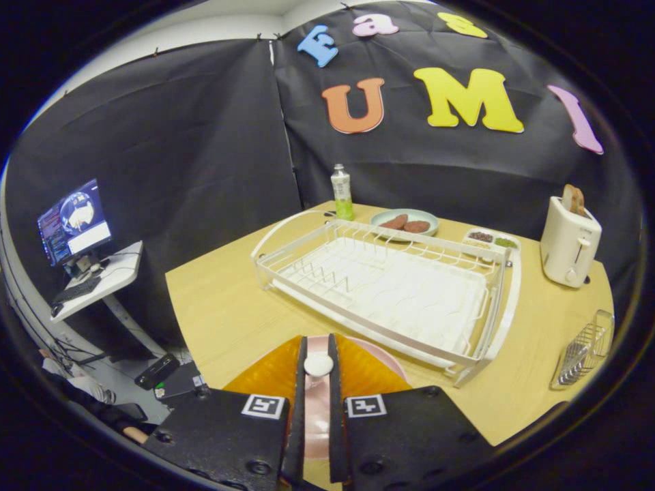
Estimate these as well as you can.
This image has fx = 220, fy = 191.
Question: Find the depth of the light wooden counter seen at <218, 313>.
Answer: About 36.3 centimeters.

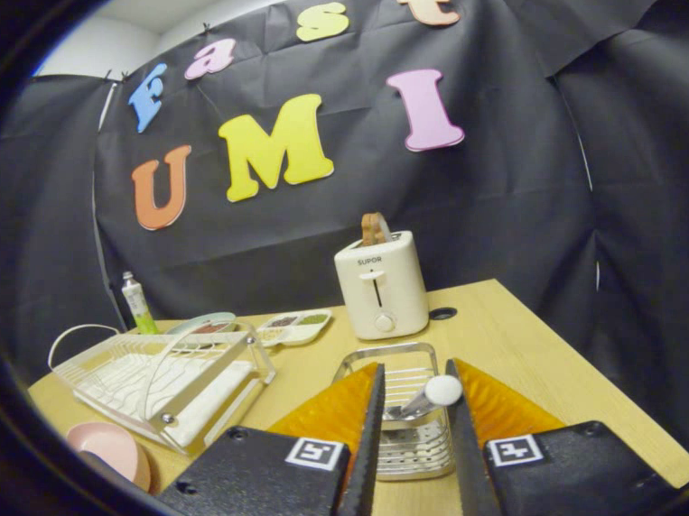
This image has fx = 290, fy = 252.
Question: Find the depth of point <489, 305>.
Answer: About 46.5 centimeters.

